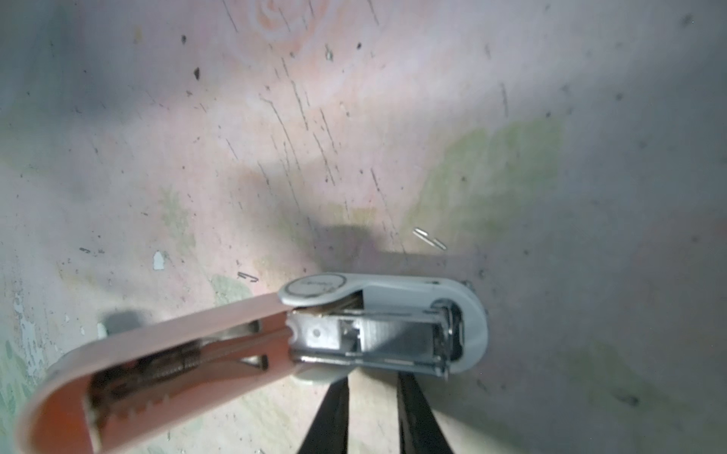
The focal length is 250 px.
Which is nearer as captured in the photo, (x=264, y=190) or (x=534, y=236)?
(x=534, y=236)

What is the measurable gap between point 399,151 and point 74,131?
0.205m

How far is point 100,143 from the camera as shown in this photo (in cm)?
14.7

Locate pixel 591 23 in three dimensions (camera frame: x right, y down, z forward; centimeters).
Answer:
(5.3, -4.8, 6.1)

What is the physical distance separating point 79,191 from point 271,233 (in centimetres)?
15.7

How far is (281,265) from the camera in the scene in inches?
4.31

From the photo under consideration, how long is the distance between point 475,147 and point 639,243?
1.81 inches

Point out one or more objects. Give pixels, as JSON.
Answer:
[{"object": "staples", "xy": [389, 334]}]

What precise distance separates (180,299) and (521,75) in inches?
6.99

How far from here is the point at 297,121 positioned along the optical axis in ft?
0.314

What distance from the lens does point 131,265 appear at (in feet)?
0.507

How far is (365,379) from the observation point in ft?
0.335

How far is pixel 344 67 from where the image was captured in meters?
0.086

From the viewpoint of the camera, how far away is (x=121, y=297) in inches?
6.52

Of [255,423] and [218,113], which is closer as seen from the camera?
[218,113]

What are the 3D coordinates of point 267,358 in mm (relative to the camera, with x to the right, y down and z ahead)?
(-32, 35, 79)

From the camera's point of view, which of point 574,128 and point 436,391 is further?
point 436,391

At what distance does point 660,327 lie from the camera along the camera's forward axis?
0.213 feet
